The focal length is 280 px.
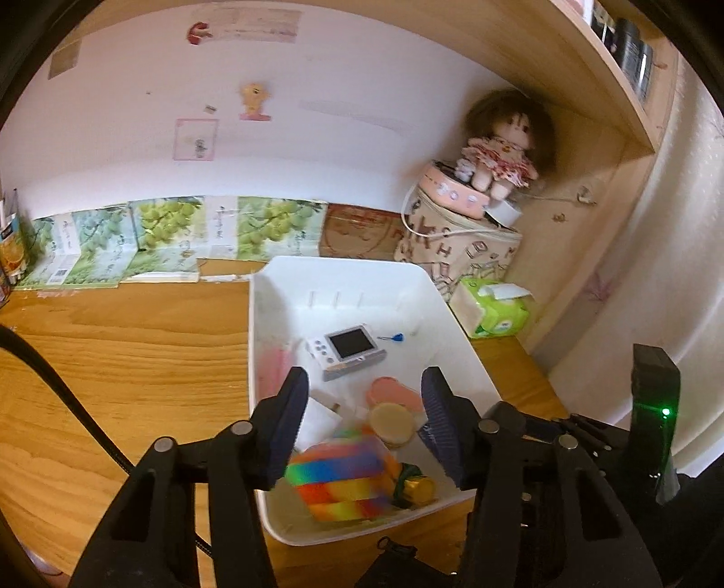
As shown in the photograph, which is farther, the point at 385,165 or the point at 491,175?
the point at 385,165

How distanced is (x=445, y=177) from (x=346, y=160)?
0.167 meters

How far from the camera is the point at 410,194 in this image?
503mm

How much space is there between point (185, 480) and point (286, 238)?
0.481 metres

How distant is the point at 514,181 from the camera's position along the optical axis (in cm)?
37.5

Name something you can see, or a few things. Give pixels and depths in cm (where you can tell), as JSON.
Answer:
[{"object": "blurred puzzle cube", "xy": [341, 477]}, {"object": "white bin", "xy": [456, 334], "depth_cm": 33.1}]

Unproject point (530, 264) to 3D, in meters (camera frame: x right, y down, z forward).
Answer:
(0.319, -0.072, 0.459)

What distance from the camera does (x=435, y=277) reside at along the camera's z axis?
1.537 ft

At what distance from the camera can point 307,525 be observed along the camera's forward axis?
19.5 centimetres

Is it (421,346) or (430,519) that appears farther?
(421,346)

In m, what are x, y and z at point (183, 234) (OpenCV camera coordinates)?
(-0.329, -0.123, 0.422)

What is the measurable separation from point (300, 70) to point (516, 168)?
1.236ft

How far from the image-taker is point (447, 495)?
244mm

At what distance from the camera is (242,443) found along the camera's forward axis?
6.9cm

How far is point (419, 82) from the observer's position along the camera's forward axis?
350 millimetres

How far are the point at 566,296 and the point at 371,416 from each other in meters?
0.391

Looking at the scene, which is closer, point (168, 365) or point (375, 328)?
point (168, 365)

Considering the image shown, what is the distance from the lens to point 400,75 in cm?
33.5
